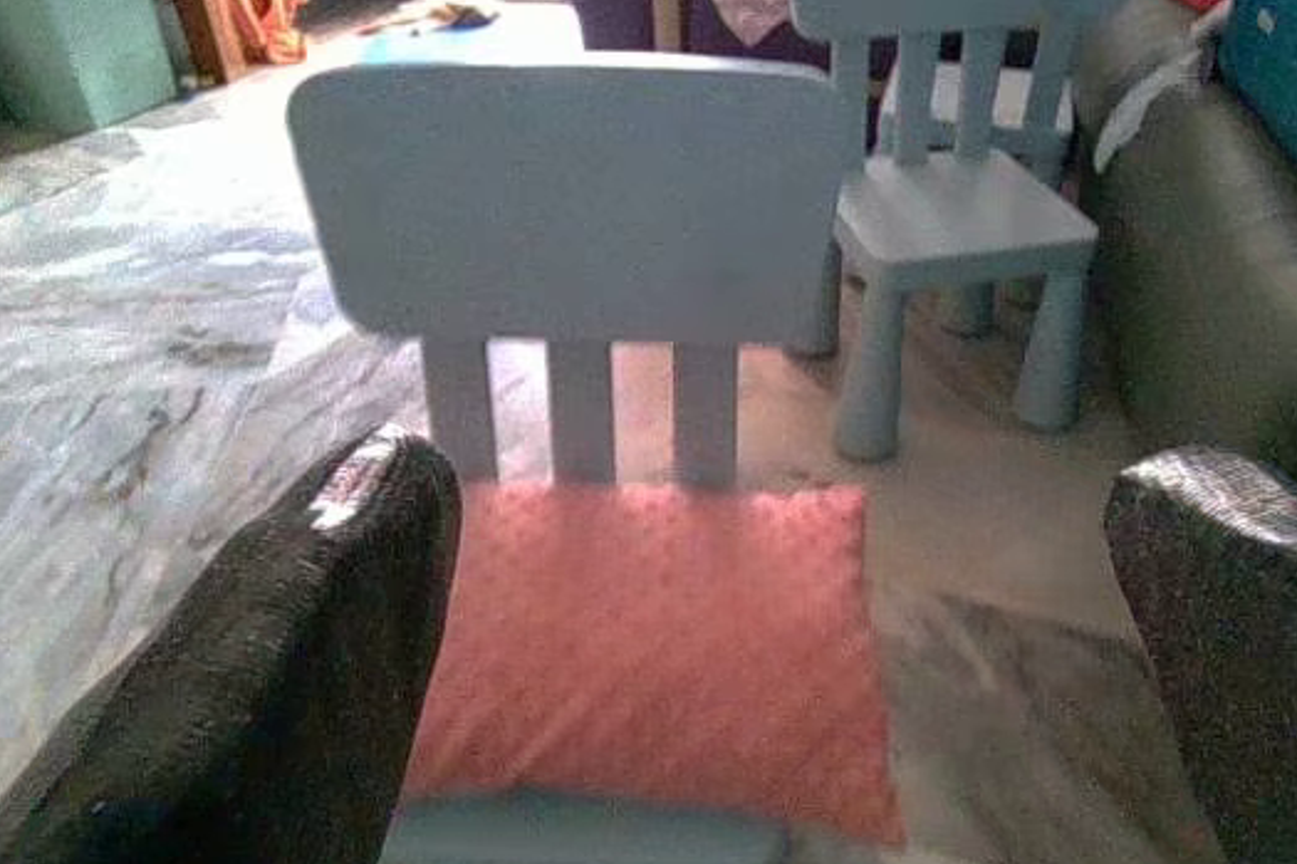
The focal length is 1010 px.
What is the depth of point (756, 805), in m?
0.553
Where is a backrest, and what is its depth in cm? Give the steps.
Location: (607, 199)
Edges: (330, 269), (820, 269)
Apparent span = 820 − 330 = 490 px
Real span ≈ 33.4 cm
Distance from the camera = focal length × real span ÷ apparent span = 1010 × 33.4 ÷ 490 = 68.8 cm
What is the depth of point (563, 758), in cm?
56.0
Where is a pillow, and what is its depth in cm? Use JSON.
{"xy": [662, 644], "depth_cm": 60.5}
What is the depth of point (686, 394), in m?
0.723
